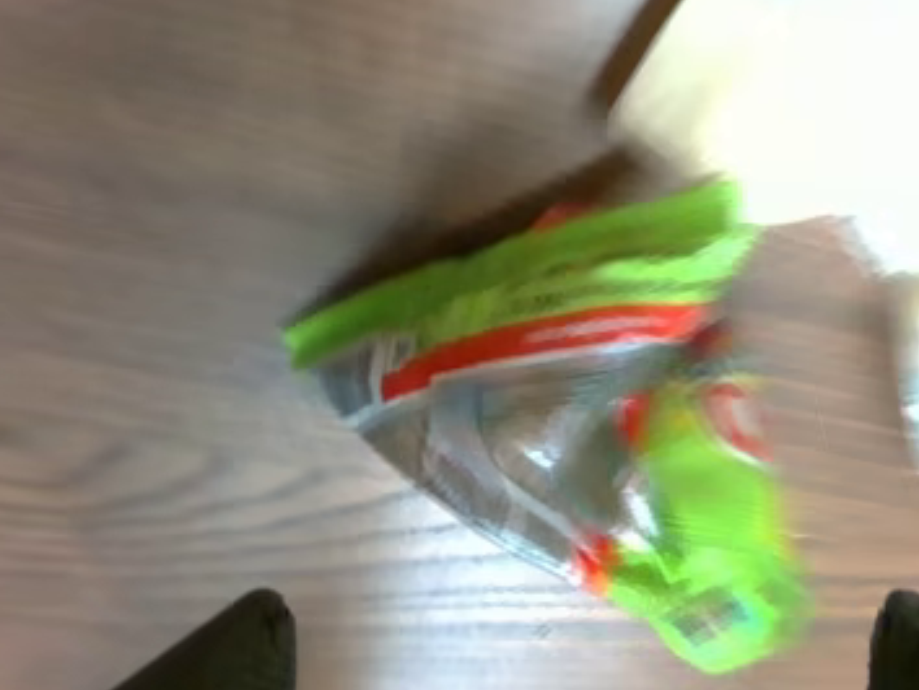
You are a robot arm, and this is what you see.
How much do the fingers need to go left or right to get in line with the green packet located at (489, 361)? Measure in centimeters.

Left by 1.9 cm.

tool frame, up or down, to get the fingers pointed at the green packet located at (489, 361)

Down.

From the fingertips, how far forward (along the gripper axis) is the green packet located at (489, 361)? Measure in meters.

~0.113 m.

